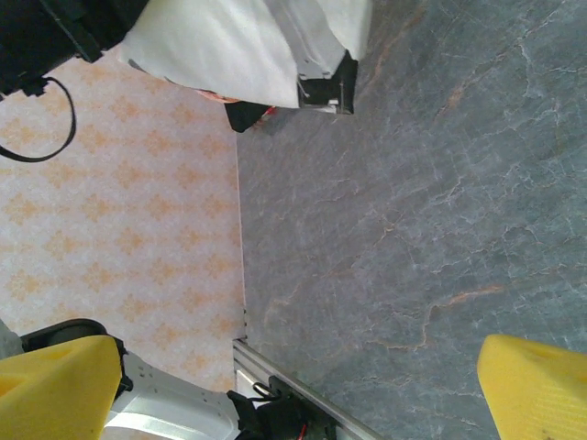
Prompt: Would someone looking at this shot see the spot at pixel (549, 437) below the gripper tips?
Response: Yes.

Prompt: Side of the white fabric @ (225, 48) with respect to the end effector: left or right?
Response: The white fabric @ (225, 48)? left.

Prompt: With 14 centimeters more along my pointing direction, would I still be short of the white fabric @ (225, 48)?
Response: yes

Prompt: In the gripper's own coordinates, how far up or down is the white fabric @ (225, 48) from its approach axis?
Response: Move the gripper 6.9 centimeters up.

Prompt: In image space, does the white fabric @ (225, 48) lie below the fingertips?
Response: No.

